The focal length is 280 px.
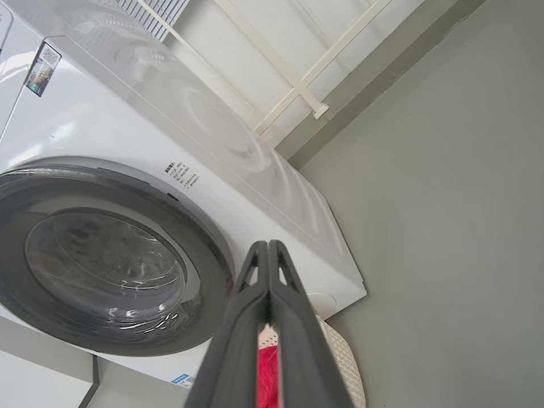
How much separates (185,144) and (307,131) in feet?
2.820

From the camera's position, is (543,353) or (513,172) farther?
(513,172)

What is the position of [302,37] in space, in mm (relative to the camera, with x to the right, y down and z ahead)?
(115, -635, 1053)

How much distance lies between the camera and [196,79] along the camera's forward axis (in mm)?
658

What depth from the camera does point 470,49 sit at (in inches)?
31.47

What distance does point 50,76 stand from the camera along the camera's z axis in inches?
12.66

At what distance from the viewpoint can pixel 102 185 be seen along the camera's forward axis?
0.356 meters

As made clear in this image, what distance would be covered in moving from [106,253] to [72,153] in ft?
0.698

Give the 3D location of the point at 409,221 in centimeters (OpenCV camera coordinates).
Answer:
(30.3, 3.9, 63.1)

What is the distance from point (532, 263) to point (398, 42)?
0.963 metres

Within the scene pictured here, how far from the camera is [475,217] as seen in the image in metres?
0.521

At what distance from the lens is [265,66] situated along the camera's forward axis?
1.086 m

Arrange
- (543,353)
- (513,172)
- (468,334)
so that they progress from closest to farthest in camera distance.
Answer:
(543,353) → (468,334) → (513,172)

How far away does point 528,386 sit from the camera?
336mm

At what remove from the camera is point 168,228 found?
1.321 feet

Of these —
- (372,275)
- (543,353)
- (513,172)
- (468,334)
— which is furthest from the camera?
(372,275)

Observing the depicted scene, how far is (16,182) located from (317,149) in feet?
3.300

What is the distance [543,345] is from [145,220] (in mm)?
548

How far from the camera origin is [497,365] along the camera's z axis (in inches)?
14.66

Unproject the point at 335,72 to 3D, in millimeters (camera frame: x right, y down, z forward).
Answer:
(255, -537, 1145)

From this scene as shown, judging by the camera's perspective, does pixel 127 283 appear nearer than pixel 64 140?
No

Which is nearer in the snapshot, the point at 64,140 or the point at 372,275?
the point at 64,140

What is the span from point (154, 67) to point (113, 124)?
21.0 cm
